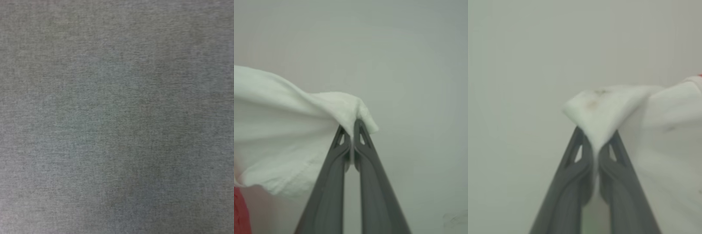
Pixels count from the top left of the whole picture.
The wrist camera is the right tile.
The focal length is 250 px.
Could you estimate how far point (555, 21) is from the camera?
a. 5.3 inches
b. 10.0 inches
b
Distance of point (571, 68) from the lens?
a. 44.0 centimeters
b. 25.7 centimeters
b
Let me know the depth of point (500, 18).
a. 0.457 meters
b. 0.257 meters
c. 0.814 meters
b
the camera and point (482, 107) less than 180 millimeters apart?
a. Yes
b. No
b
